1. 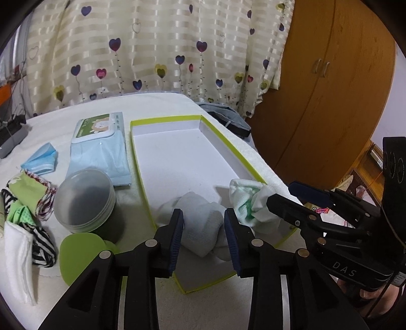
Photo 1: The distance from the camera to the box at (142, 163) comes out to 23.2 centimetres.
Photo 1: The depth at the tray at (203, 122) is 31.7 centimetres.
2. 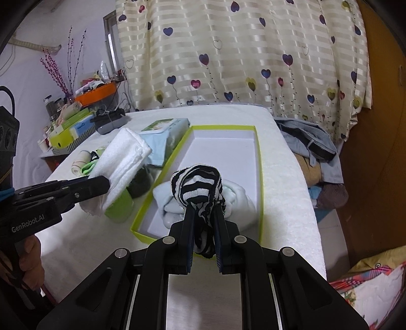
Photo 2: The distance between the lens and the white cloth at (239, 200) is 15.7 centimetres.
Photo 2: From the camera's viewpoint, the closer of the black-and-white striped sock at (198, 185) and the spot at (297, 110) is the black-and-white striped sock at (198, 185).
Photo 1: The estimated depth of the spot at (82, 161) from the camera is 14.2 centimetres.
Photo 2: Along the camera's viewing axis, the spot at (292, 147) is 56.6 centimetres out.
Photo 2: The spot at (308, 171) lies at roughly 51.8 centimetres from the camera.
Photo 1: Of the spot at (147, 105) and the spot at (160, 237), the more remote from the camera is the spot at (147, 105).
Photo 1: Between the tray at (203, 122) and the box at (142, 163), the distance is 15.6 centimetres.
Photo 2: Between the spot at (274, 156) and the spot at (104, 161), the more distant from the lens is the spot at (274, 156).
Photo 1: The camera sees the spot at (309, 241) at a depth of 8.2 centimetres.
